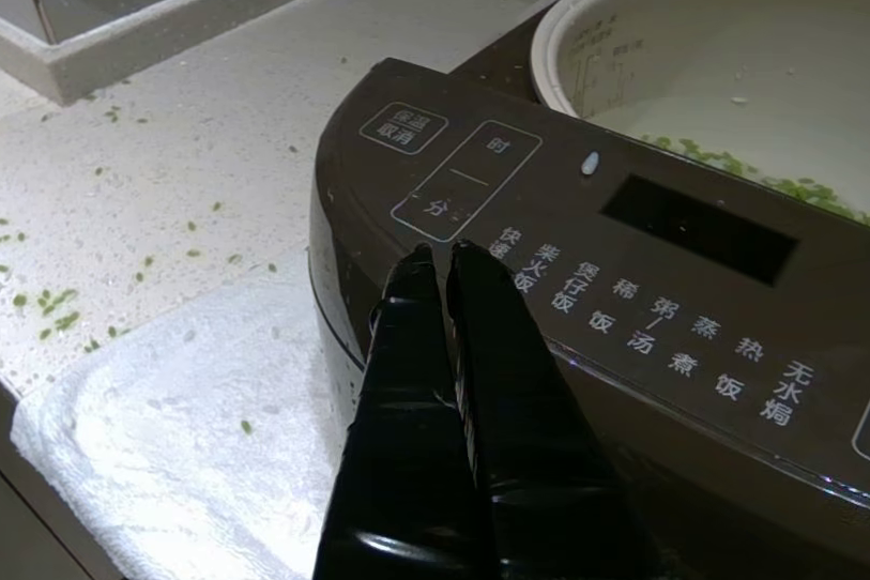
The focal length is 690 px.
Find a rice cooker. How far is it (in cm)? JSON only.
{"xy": [673, 337], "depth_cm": 14.6}
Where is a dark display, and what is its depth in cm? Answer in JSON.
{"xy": [700, 231], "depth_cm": 16.4}
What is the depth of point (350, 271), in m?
0.178
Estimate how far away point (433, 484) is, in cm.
8.1
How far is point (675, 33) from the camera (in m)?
0.353
